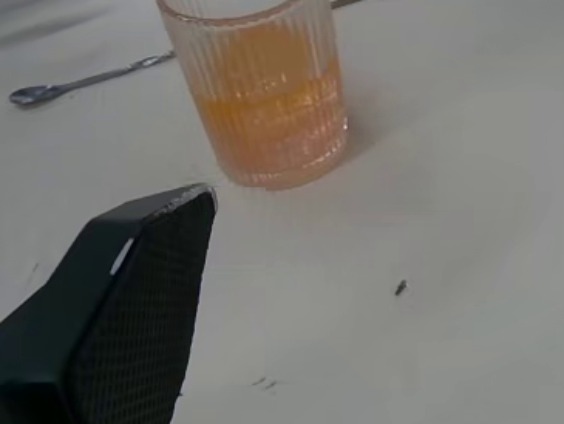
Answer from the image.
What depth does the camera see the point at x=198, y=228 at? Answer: 3.6 inches
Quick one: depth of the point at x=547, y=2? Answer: 13.8 inches
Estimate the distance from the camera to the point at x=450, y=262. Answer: 9.7 inches
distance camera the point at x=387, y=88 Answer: 12.7 inches
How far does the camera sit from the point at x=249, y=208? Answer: 11.3 inches
